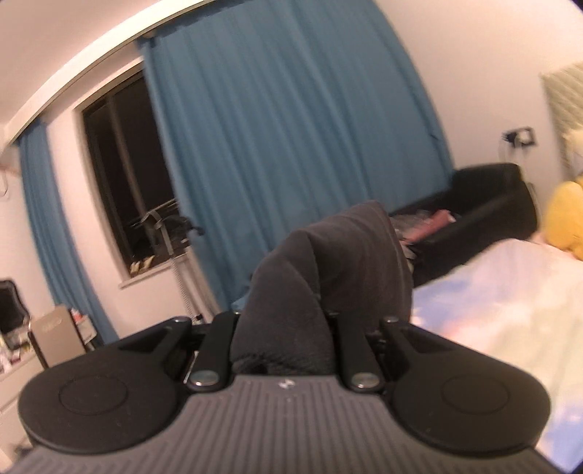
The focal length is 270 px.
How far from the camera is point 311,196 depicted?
1.504m

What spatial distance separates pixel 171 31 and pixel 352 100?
4.220ft

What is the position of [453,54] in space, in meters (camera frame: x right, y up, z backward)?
(0.865, 0.956, -0.975)

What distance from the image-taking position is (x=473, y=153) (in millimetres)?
1244

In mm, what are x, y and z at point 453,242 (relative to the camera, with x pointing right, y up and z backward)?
(590, -17, -833)

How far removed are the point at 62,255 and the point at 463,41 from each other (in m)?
2.775

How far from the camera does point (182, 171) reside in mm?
1415

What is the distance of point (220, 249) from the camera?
1.511m

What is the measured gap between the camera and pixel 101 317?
156.1 centimetres

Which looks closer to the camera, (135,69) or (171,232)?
(171,232)

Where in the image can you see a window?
(124, 175)

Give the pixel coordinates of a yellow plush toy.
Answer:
(564, 222)

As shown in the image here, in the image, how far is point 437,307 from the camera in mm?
489

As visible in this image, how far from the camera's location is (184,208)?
1.406 meters

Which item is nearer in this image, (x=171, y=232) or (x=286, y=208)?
(x=171, y=232)

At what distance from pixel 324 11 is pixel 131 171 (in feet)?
5.463

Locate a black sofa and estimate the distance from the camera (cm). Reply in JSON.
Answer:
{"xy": [484, 211], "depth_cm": 82.4}

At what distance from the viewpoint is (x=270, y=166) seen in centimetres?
147.9

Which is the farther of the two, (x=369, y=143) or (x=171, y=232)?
(x=369, y=143)

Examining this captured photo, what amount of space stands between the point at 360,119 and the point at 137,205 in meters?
1.530
